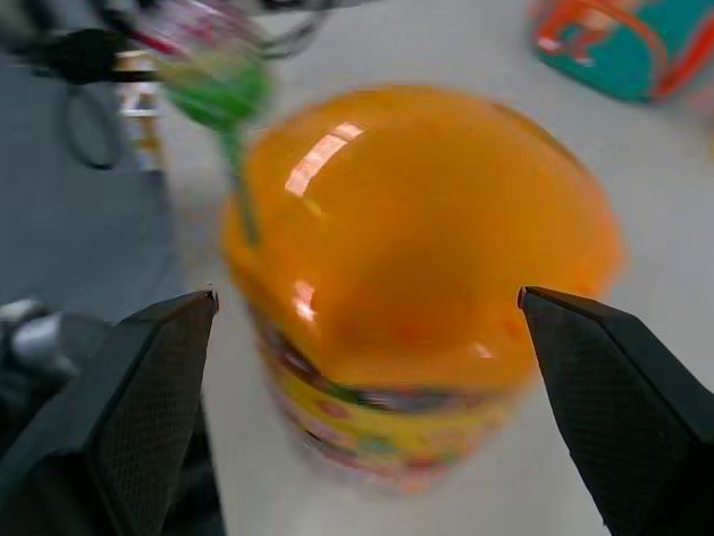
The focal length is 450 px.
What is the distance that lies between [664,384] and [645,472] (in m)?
0.013

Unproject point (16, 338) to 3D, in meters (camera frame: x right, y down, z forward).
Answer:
(-0.342, 0.071, 0.436)

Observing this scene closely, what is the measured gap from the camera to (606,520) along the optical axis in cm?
7.3

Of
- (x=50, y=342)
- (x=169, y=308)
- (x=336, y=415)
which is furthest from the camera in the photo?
(x=50, y=342)

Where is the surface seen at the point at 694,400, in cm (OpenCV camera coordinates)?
(4.7, 1.8, 6.2)

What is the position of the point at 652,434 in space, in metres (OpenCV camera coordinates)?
(0.042, 0.024, 0.063)

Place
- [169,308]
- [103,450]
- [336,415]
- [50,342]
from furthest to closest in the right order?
1. [50,342]
2. [336,415]
3. [169,308]
4. [103,450]

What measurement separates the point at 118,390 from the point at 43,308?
1.753ft

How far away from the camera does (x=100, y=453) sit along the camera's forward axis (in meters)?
0.057

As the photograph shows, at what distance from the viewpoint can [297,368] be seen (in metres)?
0.147

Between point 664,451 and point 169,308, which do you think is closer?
point 664,451

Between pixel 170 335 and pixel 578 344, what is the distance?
0.074 metres

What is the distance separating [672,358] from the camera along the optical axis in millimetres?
69

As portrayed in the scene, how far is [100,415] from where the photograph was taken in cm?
5.8

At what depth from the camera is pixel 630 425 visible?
0.067 m

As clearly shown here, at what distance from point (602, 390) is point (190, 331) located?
0.247 ft

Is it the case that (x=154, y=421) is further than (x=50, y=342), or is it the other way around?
(x=50, y=342)

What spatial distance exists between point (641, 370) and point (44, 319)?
21.32 inches

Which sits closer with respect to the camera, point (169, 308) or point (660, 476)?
point (660, 476)

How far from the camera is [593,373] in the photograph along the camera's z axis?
0.077m

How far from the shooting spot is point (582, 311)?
0.082m

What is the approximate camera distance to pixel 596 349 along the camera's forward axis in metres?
0.076
